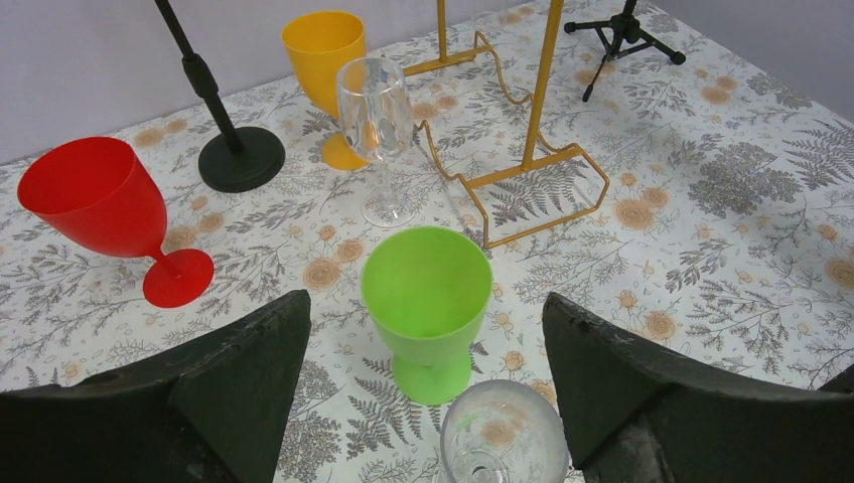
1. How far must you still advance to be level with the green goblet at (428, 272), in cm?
11.4 cm
